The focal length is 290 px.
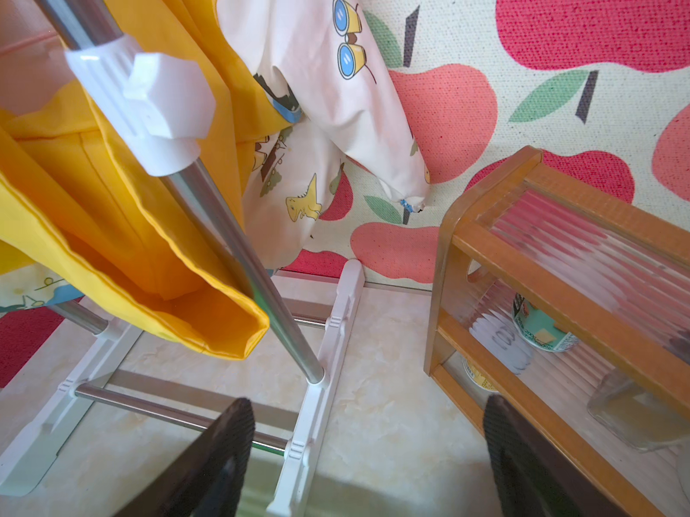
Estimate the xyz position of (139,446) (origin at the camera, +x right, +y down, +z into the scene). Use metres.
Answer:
(-0.288, 0.247, 0.440)

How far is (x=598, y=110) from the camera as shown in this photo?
0.876 feet

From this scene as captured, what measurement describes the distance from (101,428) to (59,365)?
16.3 centimetres

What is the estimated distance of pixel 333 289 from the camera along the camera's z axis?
1.775ft

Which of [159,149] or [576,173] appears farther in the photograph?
[576,173]

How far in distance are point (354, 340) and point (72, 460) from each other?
1.385 ft

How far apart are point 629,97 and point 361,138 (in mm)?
262

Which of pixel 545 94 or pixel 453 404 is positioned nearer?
pixel 545 94

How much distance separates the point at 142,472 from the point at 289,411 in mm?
203

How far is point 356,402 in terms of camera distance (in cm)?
41.9

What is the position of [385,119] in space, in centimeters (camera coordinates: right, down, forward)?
(3.6, -11.2, 24.4)

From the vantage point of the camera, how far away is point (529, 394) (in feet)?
0.82

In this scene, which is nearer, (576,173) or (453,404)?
(576,173)

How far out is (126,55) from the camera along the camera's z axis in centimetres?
11.6

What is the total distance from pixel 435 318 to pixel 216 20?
0.28 m

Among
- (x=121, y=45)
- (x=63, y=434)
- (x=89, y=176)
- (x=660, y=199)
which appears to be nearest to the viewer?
(x=121, y=45)

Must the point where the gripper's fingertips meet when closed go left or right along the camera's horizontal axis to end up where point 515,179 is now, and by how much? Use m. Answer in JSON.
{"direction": "right", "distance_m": 0.120}

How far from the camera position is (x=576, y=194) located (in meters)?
0.20

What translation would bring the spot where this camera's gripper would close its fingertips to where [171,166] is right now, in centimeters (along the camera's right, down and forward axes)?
(-9.0, -8.9, 4.7)

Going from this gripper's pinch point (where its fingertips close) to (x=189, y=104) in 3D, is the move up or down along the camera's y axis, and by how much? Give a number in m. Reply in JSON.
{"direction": "up", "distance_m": 0.106}

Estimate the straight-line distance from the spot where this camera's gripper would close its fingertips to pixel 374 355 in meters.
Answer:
0.37

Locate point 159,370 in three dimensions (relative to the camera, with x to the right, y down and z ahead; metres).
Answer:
(-0.300, 0.170, 0.502)

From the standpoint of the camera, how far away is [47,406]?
17.78 inches

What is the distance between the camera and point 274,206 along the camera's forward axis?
0.29 metres

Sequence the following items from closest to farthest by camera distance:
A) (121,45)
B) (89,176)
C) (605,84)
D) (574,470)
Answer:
(574,470) → (121,45) → (89,176) → (605,84)

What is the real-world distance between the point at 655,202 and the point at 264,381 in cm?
56.0

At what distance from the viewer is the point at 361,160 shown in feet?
0.86
